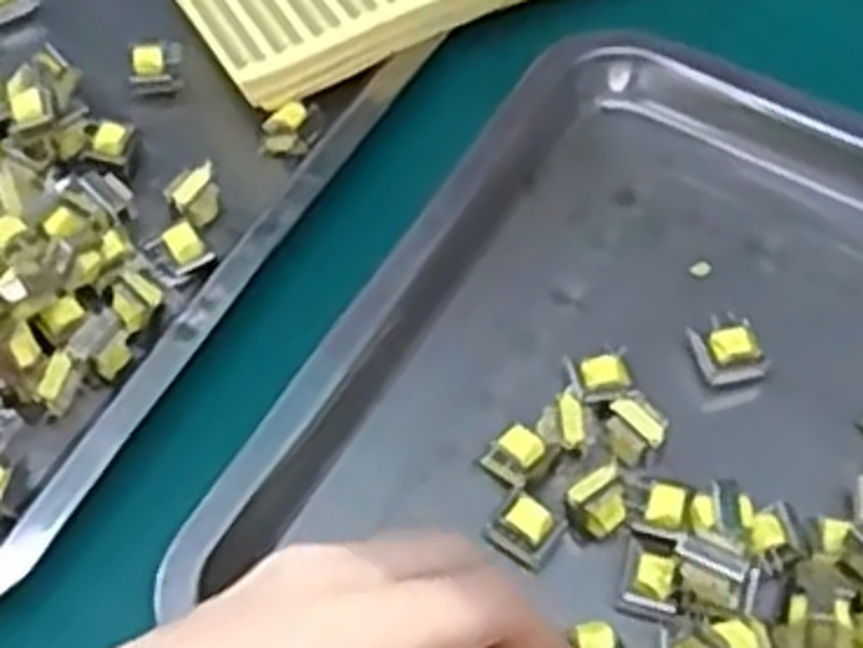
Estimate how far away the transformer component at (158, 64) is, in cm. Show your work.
Opposite edges: (154, 41), (154, 95)
True size: about 2.1 cm
Size in pixels = 95 - 41 = 54 px
Focal length: about 1350 px
Depth = focal length * true size / size in pixels = 1350 * 2.1 / 54 = 52.5 cm
